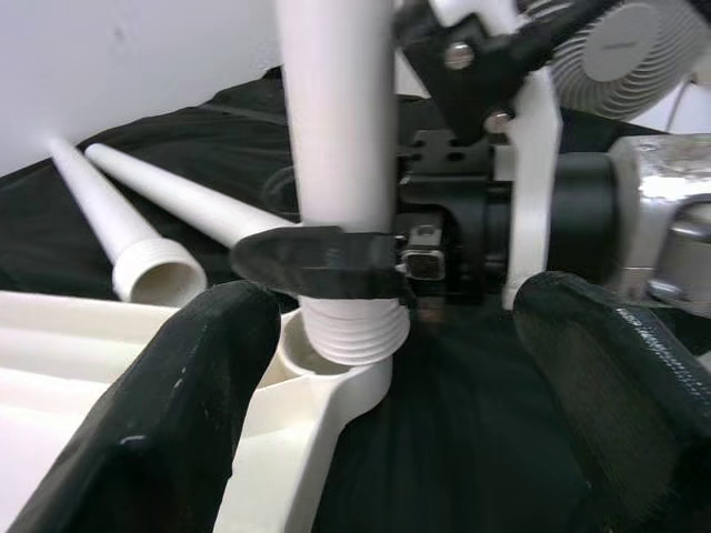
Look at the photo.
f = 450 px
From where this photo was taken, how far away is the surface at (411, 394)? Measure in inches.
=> Around 9.1 in.
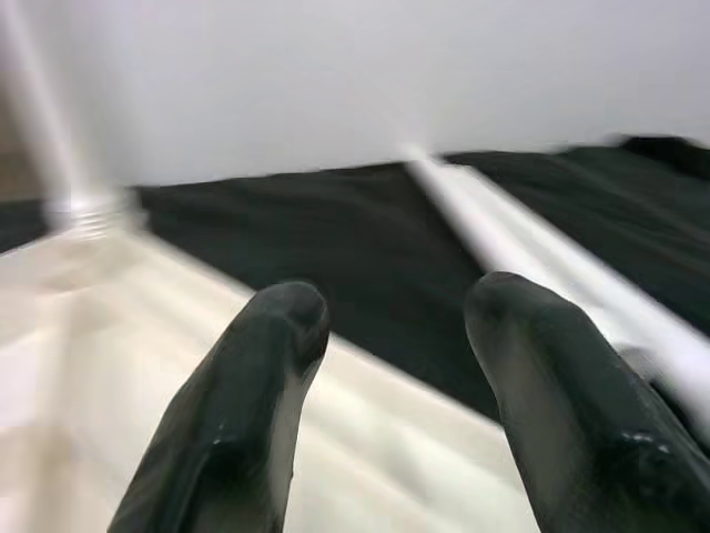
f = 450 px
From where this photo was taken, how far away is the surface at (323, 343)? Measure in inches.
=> Around 3.6 in.
